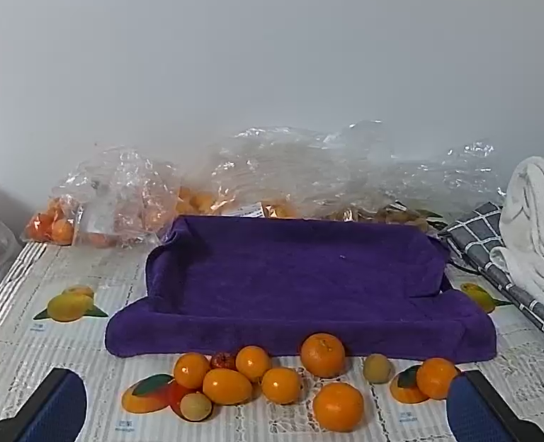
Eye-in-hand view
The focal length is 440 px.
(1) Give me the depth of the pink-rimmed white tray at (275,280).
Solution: There isn't a pink-rimmed white tray in this view.
(2) Point to the purple towel-lined tray, then give the depth in centimeters.
Solution: (299,282), 51 centimeters
(3) If I'm looking through this camera, how far away is pixel (416,201)?
Solution: 64 centimeters
(4) What's the distance from my viewpoint to pixel (500,314)?
Solution: 48 centimeters
